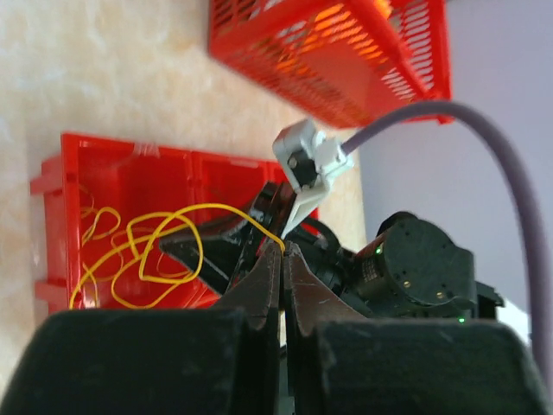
When the spot at x=34, y=172 and the spot at x=192, y=46 are compared by distance to the camera, the closer is the spot at x=34, y=172.
Of the spot at x=119, y=142 and the spot at x=80, y=77, the camera is closer to the spot at x=119, y=142.
The range from the camera to the spot at x=465, y=28 is 0.77 m.
Relative to the camera, the spot at x=143, y=47 sits at a depth of 0.40 m.
The spot at x=117, y=46 has a depth from the camera of 0.37 m.
